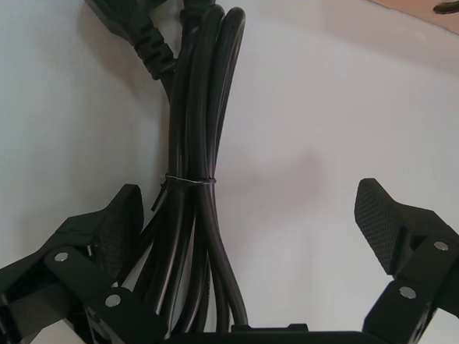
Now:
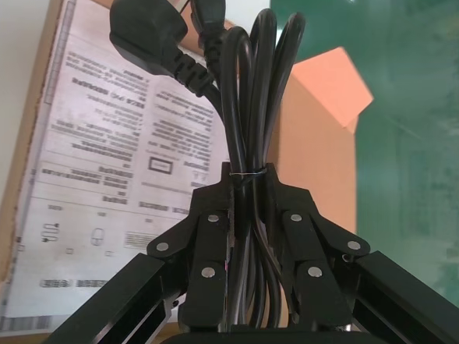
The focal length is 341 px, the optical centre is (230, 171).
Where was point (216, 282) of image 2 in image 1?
on the gripper
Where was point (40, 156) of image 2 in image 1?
out of view
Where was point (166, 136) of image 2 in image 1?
out of view
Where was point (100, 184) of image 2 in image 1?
out of view
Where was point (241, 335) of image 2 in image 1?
on the gripper
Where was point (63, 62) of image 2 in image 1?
out of view
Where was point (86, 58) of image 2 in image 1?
out of view
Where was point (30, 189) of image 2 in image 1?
out of view
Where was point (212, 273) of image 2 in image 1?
on the gripper
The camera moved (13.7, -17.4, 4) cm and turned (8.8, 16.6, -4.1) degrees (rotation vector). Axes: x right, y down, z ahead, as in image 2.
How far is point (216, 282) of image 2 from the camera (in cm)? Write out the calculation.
In image 1: it moves with the camera, so can't triangulate
Estimated depth ≈ 8.4 cm
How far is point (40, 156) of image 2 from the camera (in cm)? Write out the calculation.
In image 1: out of view, so can't triangulate
Estimated depth ≈ 19.5 cm
